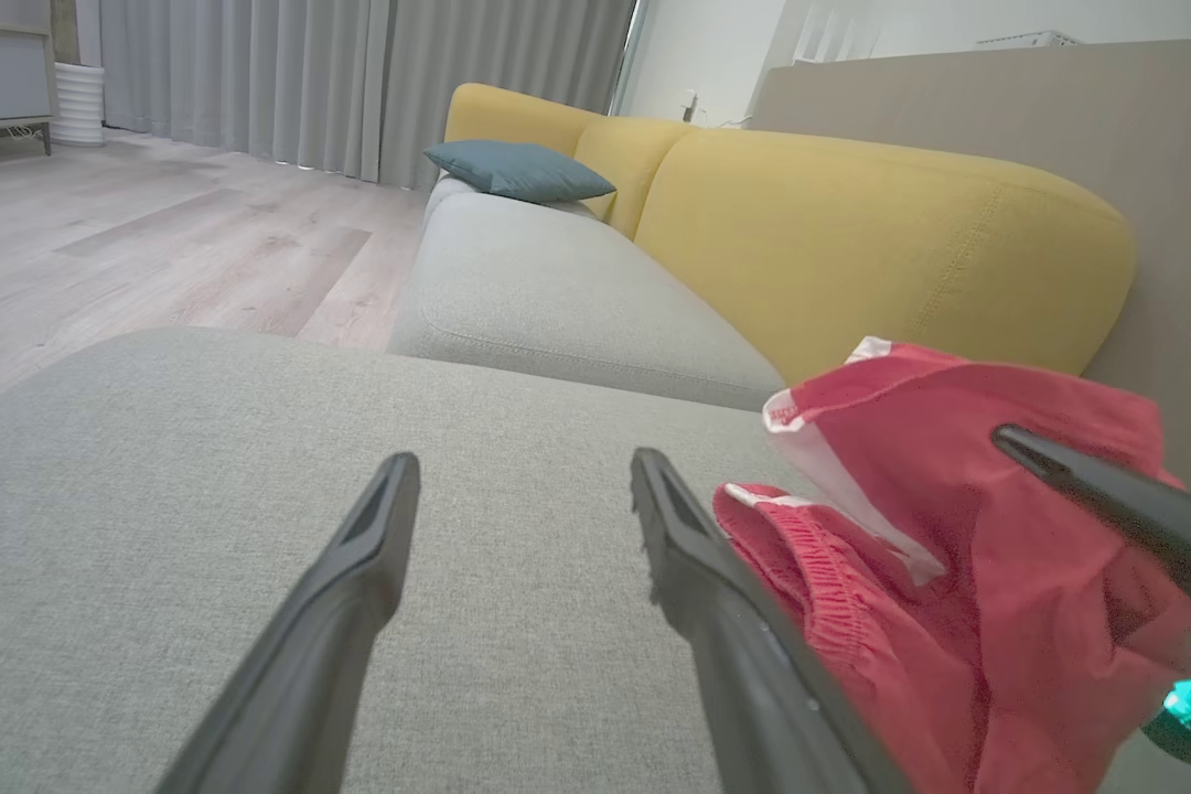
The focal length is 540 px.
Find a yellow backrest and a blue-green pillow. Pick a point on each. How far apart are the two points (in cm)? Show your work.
Yellow backrest: pixel (843, 240), depth ≈ 77.4 cm
Blue-green pillow: pixel (524, 172), depth ≈ 165.9 cm
Difference in the image plane ≈ 68.4 cm
Depth difference = 165.9 − 77.4 = 88.5 cm
Straight-line distance = √(difference in the image plane² + depth difference²) = √(68.4² + 88.5²) = 111.9 cm
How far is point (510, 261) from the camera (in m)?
0.87
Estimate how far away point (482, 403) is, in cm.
41.9
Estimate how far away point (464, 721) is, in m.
0.21
